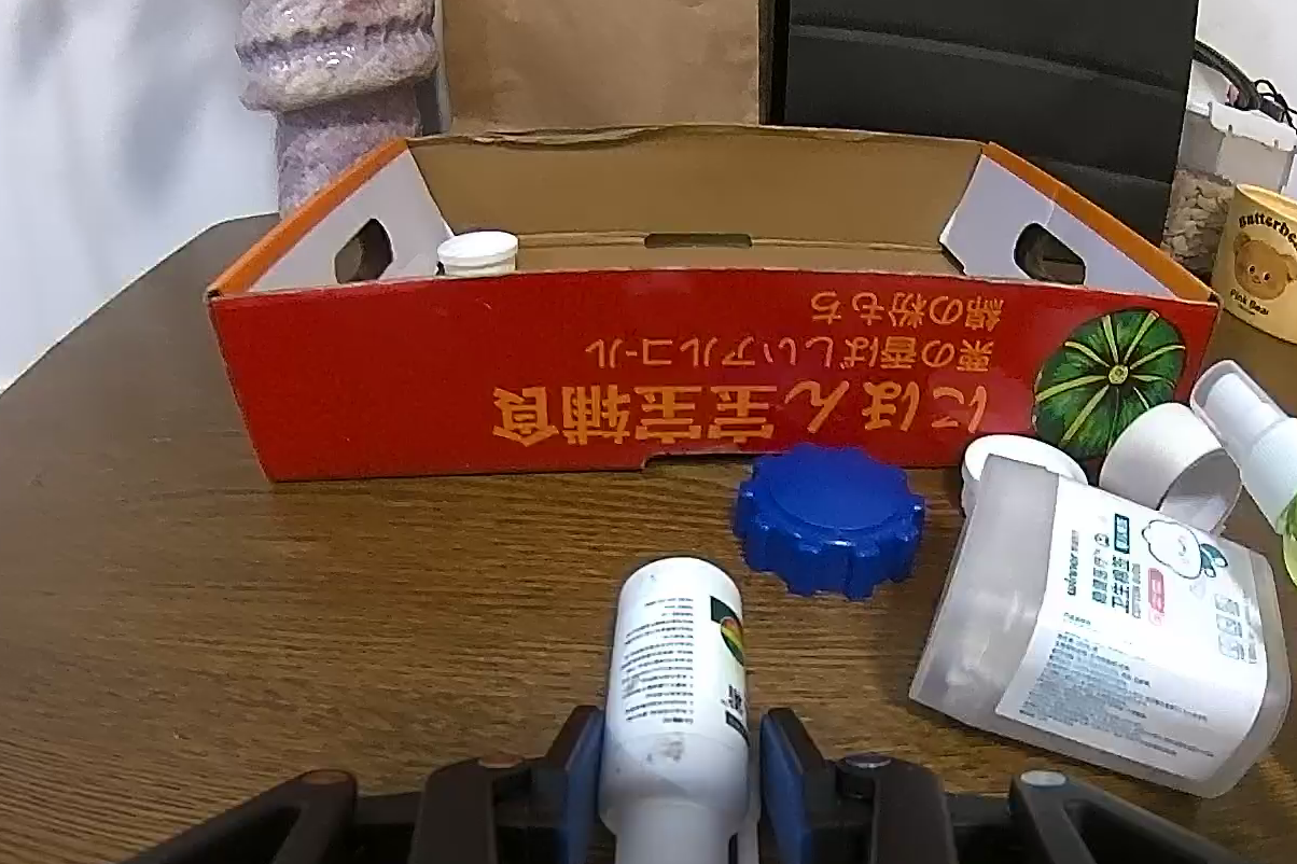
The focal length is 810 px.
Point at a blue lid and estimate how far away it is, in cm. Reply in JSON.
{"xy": [819, 516], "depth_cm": 21.6}
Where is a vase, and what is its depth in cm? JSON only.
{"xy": [334, 30], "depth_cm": 37.5}
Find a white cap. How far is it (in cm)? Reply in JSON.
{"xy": [1273, 448], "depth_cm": 14.7}
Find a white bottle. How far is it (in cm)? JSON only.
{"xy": [675, 760], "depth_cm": 13.5}
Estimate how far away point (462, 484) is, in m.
0.26
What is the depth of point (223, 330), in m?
0.21
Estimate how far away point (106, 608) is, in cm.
20.6
